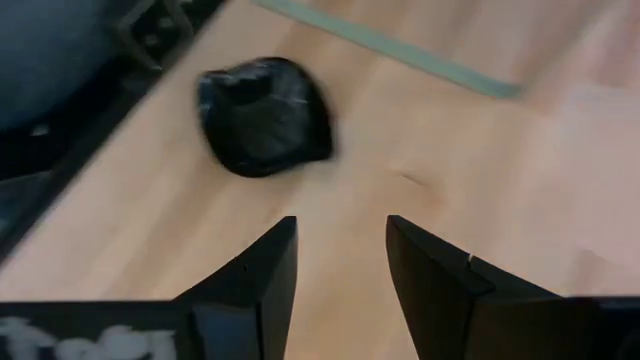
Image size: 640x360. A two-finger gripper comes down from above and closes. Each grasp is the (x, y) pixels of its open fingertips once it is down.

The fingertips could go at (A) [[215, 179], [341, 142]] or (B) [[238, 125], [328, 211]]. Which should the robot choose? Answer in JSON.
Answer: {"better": "A", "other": "finger_hits_object"}

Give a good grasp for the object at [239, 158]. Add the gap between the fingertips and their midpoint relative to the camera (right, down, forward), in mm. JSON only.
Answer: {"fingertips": [[211, 172], [339, 141]], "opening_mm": 90, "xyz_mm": [-28, -14, 224]}

